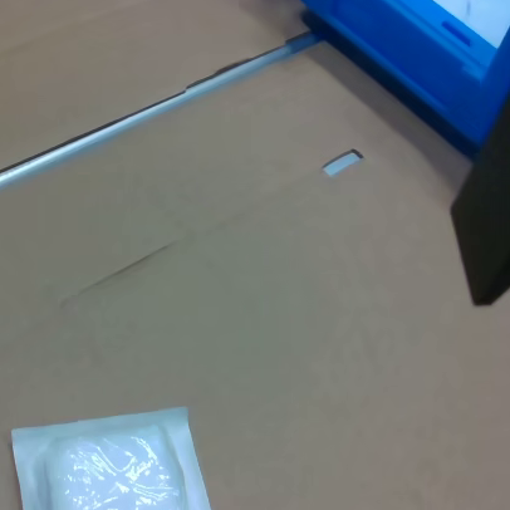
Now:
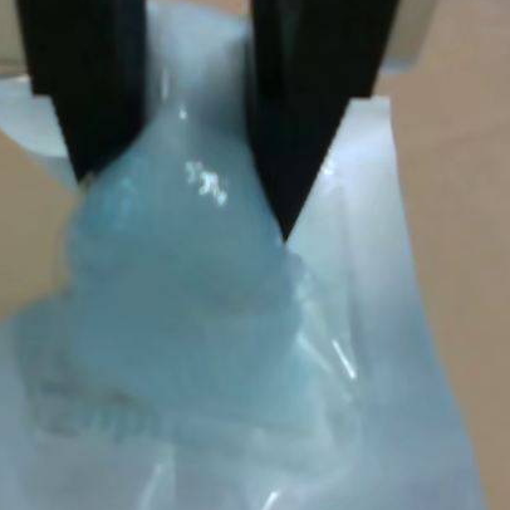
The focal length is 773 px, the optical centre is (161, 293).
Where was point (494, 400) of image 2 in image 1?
[265, 385]
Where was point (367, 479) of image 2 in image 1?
[189, 445]
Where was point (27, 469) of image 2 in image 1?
[1, 466]
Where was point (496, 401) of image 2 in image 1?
[267, 386]
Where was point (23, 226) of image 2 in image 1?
out of view
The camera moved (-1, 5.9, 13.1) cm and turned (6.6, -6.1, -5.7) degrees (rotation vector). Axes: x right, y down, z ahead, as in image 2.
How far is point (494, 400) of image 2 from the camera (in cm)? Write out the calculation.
In image 1: (265, 385)
Lens distortion: small
Corrected for the turn = (265, 385) rotated by (-6.6, 6.1, 5.7) degrees = (339, 494)
Shift in x = 339 - 494 = -155 px
Pixels from centre = 339 - 161 = 178 px
Depth = (focal length * move right - pixels from centre * move ahead) / shift = (773 * (-1) - 178 * 13.1) / (-155) = (-773 - 2331.8) / (-155) = -3104.8 / (-155) = 20.0 cm
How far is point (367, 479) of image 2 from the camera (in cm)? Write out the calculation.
In image 1: (189, 445)
Lens distortion: small
Corrected for the turn = (189, 445) rotated by (-6.6, 6.1, 5.7) degrees = (254, 548)
Shift in x = 254 - 367 = -113 px
Pixels from centre = 254 - 161 = 93 px
Depth = (focal length * move right - pixels from centre * move ahead) / shift = (773 * (-1) - 93 * 13.1) / (-113) = (-773 - 1218.3) / (-113) = -1991.3 / (-113) = 17.6 cm
